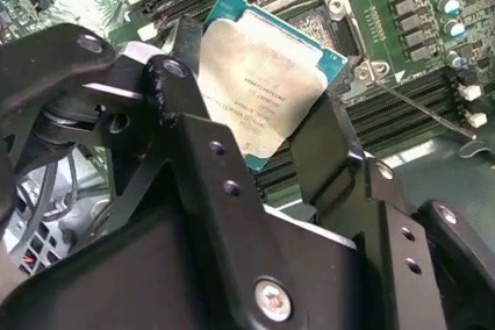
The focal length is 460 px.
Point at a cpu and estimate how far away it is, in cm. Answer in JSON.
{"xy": [262, 88], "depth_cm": 14.6}
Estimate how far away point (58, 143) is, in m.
0.10
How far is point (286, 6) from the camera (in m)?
0.26
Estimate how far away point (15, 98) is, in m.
0.08
